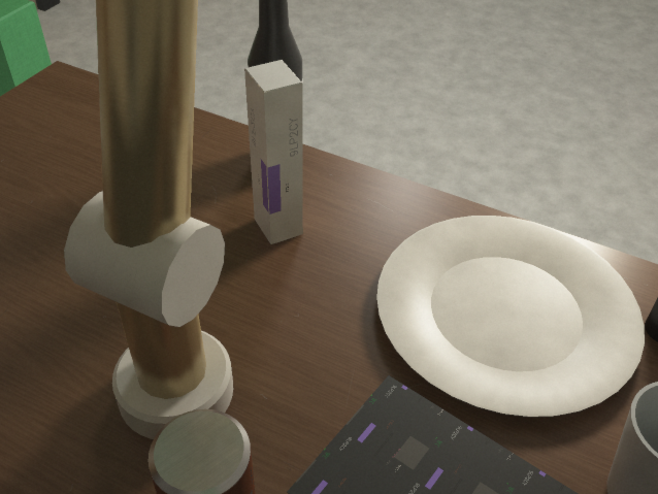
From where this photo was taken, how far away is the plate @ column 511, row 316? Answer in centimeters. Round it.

~71 cm

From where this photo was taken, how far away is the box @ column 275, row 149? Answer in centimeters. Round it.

~70 cm

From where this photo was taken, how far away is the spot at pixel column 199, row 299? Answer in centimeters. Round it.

~53 cm

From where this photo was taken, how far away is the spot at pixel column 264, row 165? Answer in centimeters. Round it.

~71 cm

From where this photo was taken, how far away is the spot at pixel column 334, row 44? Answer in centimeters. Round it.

~288 cm

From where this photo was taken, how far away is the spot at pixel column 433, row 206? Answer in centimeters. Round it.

~83 cm

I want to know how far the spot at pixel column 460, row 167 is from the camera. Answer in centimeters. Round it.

~233 cm

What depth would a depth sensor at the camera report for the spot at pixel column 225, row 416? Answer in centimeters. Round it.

~49 cm

